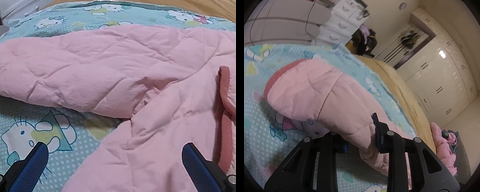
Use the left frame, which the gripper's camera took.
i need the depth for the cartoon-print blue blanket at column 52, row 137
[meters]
0.197 m
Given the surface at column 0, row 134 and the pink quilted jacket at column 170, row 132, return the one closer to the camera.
the pink quilted jacket at column 170, row 132
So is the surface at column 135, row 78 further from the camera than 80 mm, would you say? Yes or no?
yes
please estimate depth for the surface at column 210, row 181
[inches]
2.7 in
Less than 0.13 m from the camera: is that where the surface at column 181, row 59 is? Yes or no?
no
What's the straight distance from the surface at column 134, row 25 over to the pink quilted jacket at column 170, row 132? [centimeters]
19.5 cm
